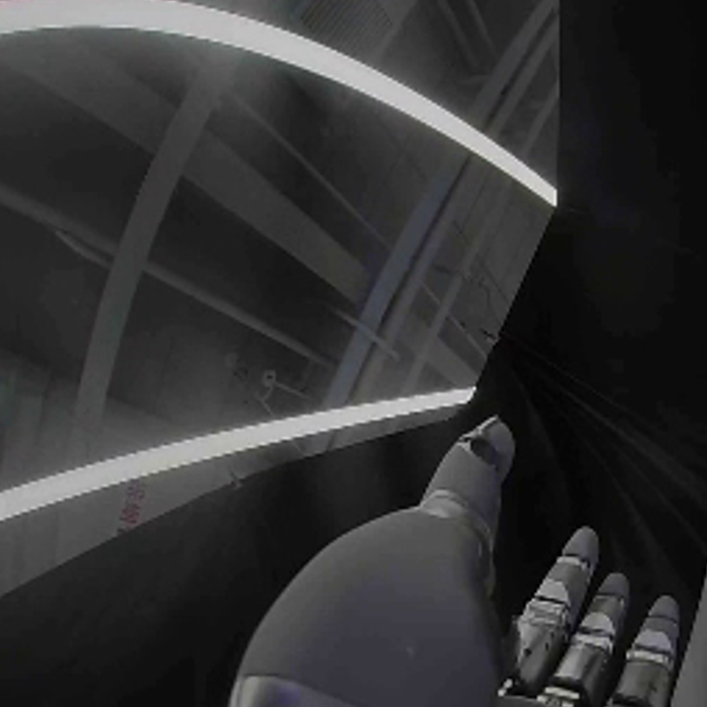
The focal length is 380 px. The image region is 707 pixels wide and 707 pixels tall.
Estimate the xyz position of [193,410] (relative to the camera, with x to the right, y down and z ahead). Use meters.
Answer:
(-1.042, 0.249, 2.399)

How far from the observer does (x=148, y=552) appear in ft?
2.60

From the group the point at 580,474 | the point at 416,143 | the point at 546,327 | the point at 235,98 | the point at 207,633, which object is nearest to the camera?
the point at 207,633

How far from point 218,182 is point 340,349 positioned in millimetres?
1260

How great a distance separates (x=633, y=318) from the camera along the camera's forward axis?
1092 millimetres

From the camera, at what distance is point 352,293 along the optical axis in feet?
9.11

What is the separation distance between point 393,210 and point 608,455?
2.14 meters

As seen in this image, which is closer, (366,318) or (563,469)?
(563,469)

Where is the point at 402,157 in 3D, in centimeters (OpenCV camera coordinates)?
(29.7, -114.5, 267.4)

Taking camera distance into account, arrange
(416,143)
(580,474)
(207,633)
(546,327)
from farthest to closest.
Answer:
1. (416,143)
2. (546,327)
3. (580,474)
4. (207,633)

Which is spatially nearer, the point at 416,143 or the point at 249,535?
the point at 249,535

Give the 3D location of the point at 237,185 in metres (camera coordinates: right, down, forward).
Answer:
(-0.671, -0.771, 2.139)

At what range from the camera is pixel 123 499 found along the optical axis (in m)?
2.04

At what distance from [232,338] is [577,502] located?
2.09m

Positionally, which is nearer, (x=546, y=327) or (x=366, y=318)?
(x=546, y=327)

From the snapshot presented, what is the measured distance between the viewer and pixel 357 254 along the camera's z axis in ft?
8.93

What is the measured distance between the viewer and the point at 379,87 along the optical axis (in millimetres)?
1526

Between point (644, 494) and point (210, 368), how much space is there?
2355mm

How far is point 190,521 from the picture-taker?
87.7 cm

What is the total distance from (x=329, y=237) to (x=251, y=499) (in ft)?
6.10

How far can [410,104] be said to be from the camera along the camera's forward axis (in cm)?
162.7

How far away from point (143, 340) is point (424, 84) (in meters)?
2.18

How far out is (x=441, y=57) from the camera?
2.48 metres
